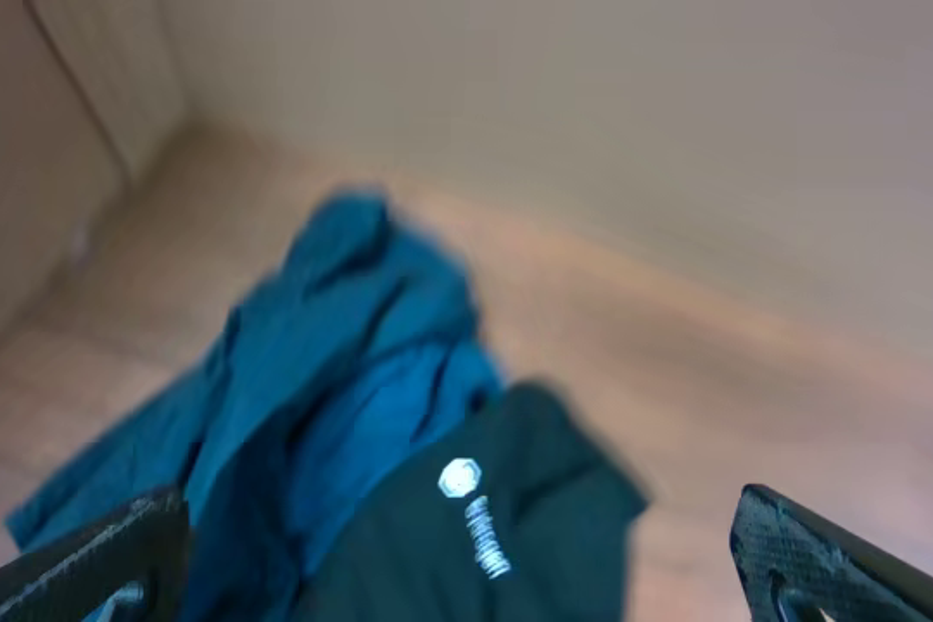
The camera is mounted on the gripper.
the navy cloth near (x=344, y=372) depth along approach from the jaw tips: 0.282 m
left/right shift for the navy cloth near (x=344, y=372): Left by 0.089 m
